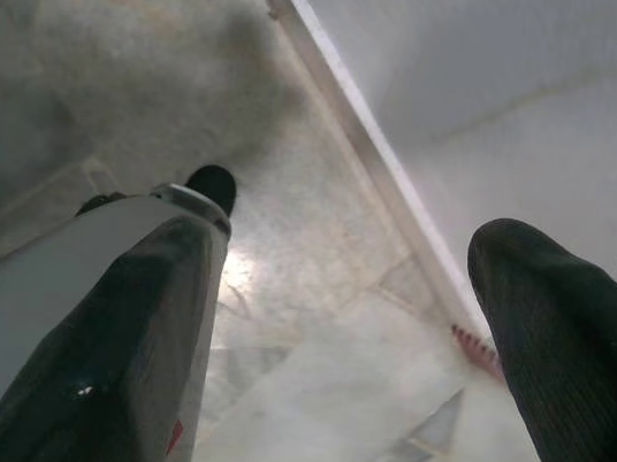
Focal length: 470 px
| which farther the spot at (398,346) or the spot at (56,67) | spot at (398,346) |
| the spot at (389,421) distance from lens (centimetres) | 74 |
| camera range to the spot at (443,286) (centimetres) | 68 |
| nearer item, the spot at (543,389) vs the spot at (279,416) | spot at (543,389) |
